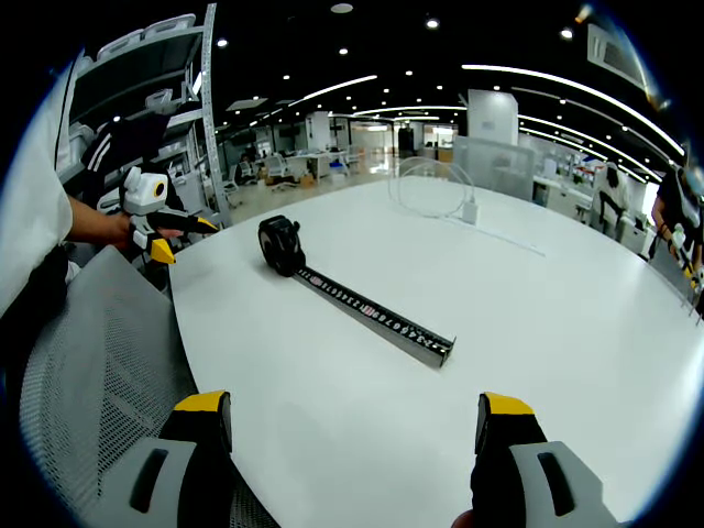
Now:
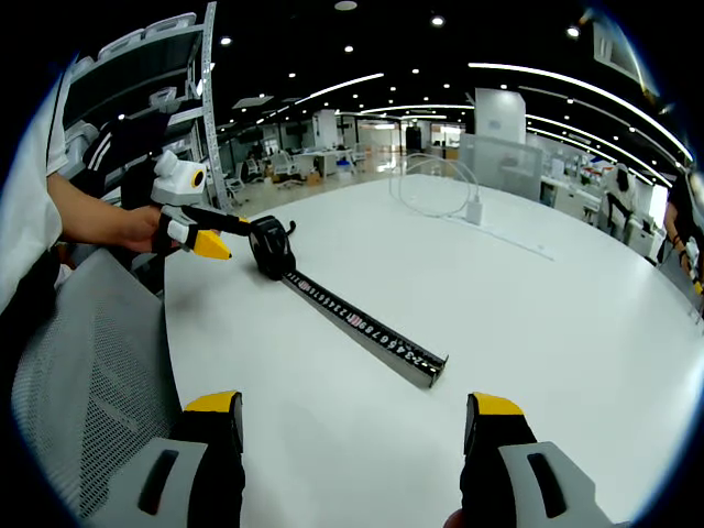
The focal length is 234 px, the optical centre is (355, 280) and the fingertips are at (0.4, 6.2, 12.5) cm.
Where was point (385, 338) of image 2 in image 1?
[397, 325]
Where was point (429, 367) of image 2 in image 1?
[440, 349]
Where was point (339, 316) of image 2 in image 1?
[352, 307]
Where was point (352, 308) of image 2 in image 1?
[364, 300]
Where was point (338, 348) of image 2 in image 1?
[350, 336]
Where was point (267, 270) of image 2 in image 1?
[278, 266]
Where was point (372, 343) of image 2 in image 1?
[386, 330]
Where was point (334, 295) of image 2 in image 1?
[346, 288]
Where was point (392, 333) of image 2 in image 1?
[403, 321]
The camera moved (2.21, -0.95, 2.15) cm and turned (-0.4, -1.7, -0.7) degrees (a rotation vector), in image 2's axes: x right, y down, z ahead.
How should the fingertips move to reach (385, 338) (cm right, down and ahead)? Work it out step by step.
In image 1: (397, 325)
Lens distortion: small
Corrected for the turn = (397, 325) rotated by (0.4, 1.7, 0.7) degrees = (404, 324)
Disparity in x = 404 - 385 = 19 px
Pixels from centre = 404 - 355 = 49 px
Depth = (focal length * move right - pixels from centre * move ahead) / disparity = (234 * 2.21 - 49 * 2.15) / 19 = (517.14 - 105.35) / 19 = 411.79 / 19 = 21.7 cm
Right of the camera ≈ 2.9 cm
Down from the camera ≈ 5.5 cm
From the fingertips = (right, down, depth) - fingertips = (2.9, 5.5, 21.7) - (0.4, 6.2, 12.5) = (2.5, -0.7, 9.2) cm
Is that point where the fingertips would close? no
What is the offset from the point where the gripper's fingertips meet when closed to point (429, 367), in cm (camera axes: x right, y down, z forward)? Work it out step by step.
In image 1: (440, 349)
Lens distortion: too large to triangulate
Estimated depth ≈ 17.9 cm
Right of the camera ≈ 6.3 cm
Down from the camera ≈ 7.4 cm
From the fingertips = (right, down, depth) - fingertips = (6.3, 7.4, 17.9) - (0.4, 6.2, 12.5) = (5.9, 1.2, 5.4) cm
Is that point where the fingertips would close? no
